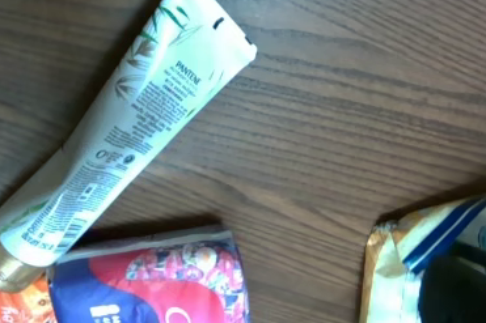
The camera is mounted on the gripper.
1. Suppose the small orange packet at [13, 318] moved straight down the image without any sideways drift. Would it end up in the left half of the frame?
yes
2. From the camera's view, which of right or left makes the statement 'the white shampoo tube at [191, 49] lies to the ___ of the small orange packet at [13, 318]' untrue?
left
